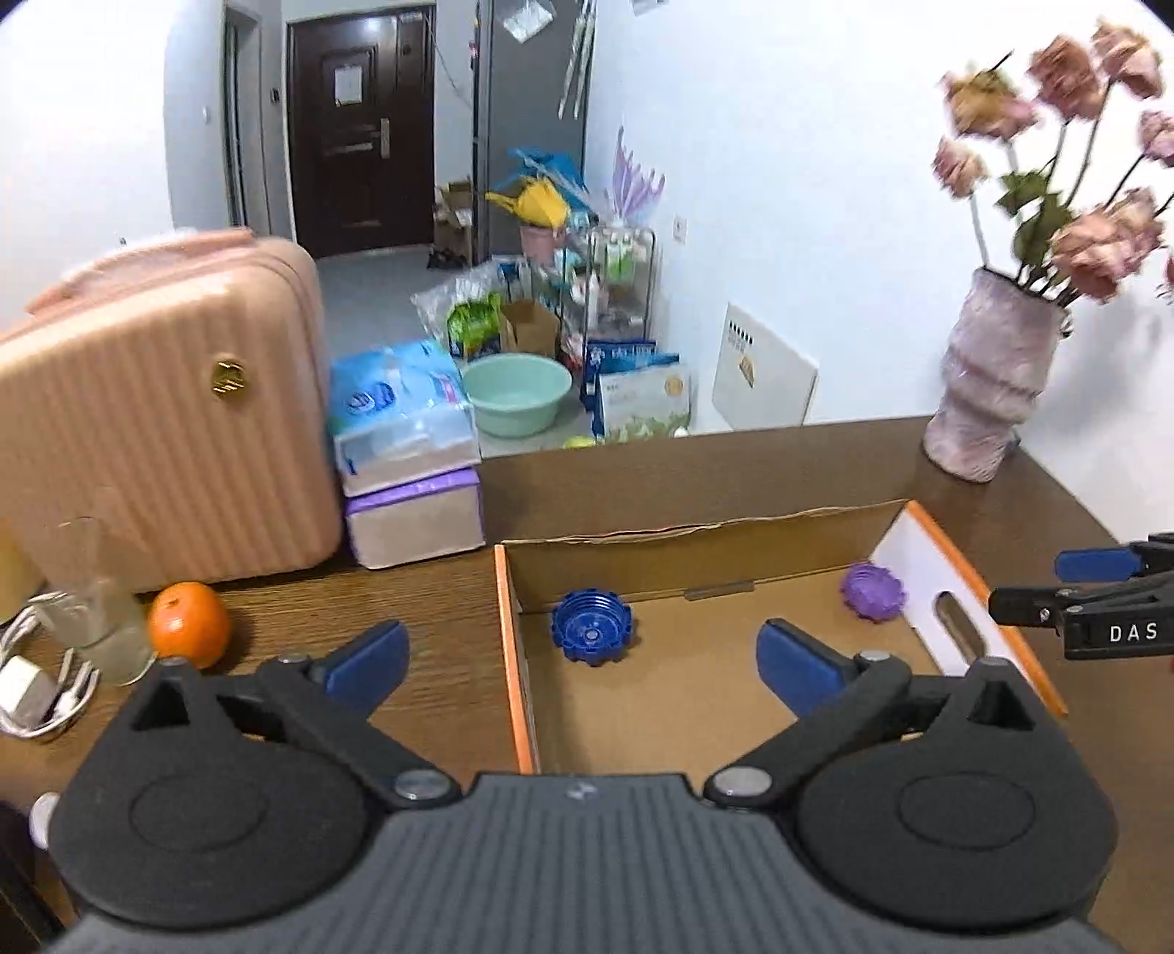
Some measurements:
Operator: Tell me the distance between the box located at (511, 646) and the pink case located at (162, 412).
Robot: roughly 26 cm
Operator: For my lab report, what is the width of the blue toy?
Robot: roughly 5 cm
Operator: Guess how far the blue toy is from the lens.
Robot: roughly 35 cm
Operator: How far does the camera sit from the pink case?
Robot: roughly 26 cm
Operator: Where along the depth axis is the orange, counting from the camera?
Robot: roughly 28 cm
